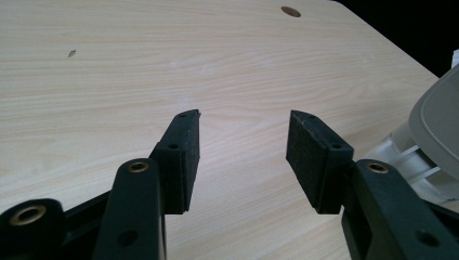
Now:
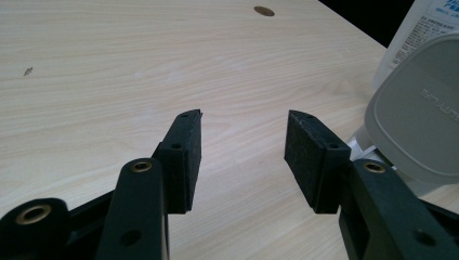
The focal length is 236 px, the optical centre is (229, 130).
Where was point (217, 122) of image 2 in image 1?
[249, 116]
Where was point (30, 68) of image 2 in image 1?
[74, 51]
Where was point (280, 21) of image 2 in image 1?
[307, 22]
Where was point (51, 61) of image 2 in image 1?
[92, 45]
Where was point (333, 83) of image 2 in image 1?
[359, 87]
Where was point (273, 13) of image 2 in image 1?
[299, 14]
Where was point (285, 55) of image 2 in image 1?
[312, 56]
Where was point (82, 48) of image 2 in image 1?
[121, 34]
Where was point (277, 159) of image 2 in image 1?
hidden
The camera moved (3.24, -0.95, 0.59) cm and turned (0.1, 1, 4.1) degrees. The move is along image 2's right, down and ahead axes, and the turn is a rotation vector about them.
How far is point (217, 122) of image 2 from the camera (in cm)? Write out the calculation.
Match in image 1: (249, 116)
Lens distortion: small
Without the rotation = (249, 116) rotated by (-0.1, -1, -4.1) degrees = (244, 115)
Disparity in x = 244 - 217 = 27 px
Pixels from centre = 244 - 229 = 15 px
Depth = (focal length × move right - pixels from centre × move ahead) / disparity = (236 × 3.24 - 15 × 0.59) / 27 = (764.64 - 8.85) / 27 = 755.79 / 27 = 28.0 cm
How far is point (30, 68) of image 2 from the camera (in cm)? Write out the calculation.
Match in image 1: (74, 51)
Lens distortion: small
Without the rotation = (74, 51) rotated by (-0.1, -1, -4.1) degrees = (63, 62)
Disparity in x = 63 - 30 = 33 px
Pixels from centre = 63 - 229 = -166 px
Depth = (focal length × move right - pixels from centre × move ahead) / disparity = (236 × 3.24 - (-166) × 0.59) / 33 = (764.64 - (-97.94)) / 33 = 862.58 / 33 = 26.1 cm
